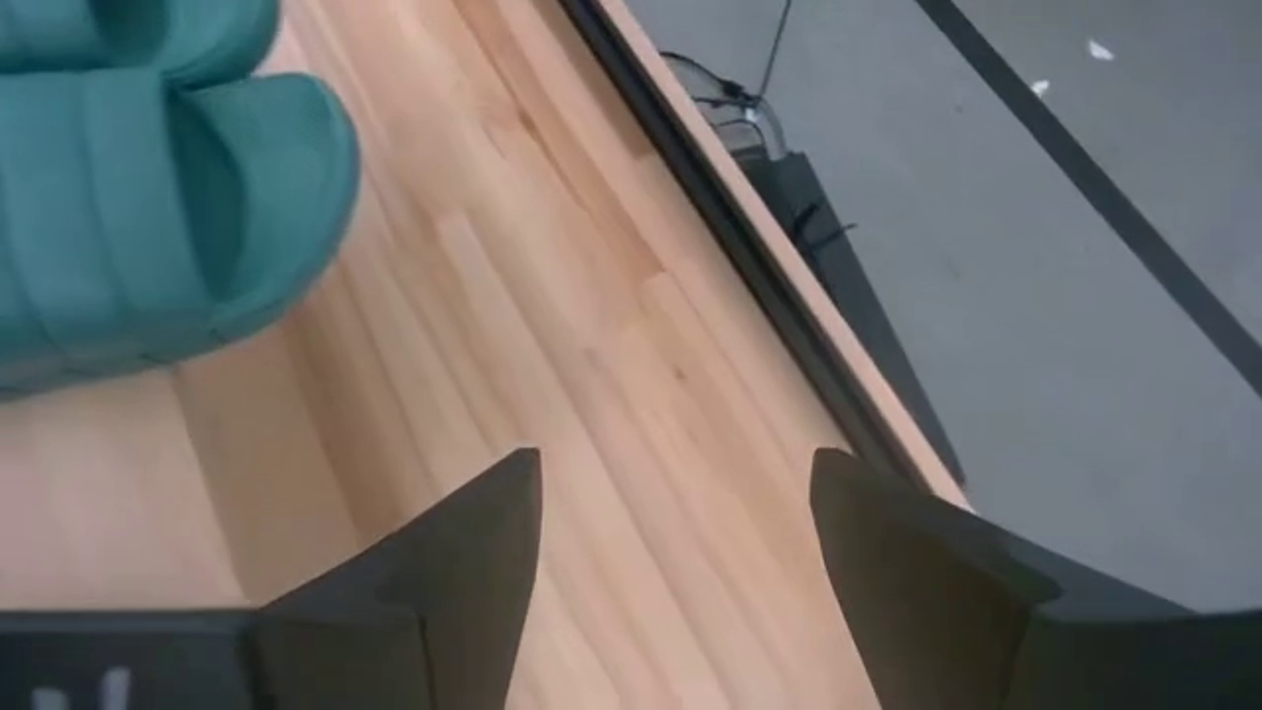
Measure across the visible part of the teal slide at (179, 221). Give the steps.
Actual size: about 10.1 cm
Edge pixels: (179, 93), (179, 359)
Size in pixels = 359 - 93 = 266 px
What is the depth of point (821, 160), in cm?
143.1
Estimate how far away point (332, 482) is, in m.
0.378
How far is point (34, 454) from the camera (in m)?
0.235
